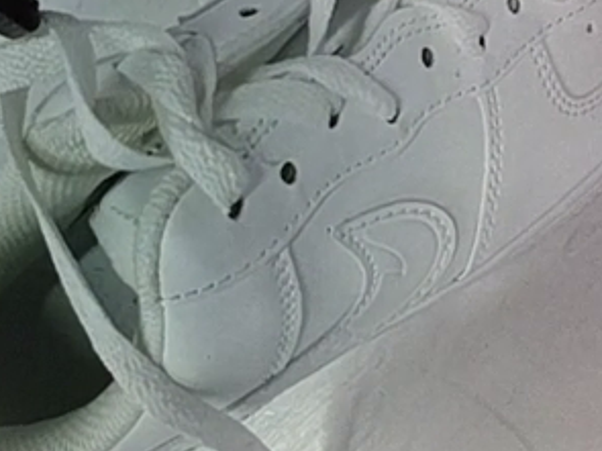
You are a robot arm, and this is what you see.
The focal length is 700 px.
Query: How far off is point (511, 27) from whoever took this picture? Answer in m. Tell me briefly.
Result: I'd say 0.144m.
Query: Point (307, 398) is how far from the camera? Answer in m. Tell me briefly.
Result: Roughly 0.214m.
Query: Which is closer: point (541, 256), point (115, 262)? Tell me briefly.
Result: The nearer one is point (115, 262).
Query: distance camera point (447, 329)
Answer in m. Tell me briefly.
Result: It's about 0.207m away.
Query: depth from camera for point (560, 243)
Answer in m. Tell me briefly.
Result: I'd say 0.202m.
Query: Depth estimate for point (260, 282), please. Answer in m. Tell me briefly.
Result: Its depth is about 0.124m.
